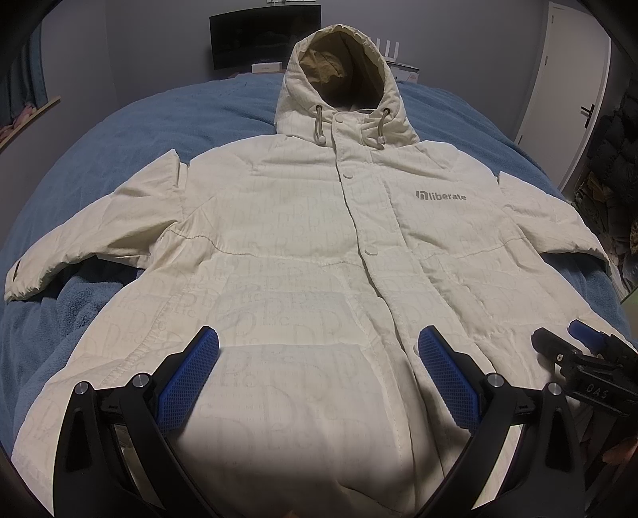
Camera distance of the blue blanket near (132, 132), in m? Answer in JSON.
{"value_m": 0.480}
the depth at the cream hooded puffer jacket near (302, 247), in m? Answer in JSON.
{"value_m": 0.248}
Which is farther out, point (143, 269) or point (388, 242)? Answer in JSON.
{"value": "point (388, 242)"}
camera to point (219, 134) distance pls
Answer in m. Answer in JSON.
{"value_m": 0.413}
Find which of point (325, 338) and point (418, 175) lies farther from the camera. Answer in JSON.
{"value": "point (418, 175)"}
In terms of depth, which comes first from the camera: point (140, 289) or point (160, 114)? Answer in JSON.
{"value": "point (140, 289)"}
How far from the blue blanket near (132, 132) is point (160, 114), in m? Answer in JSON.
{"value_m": 0.110}
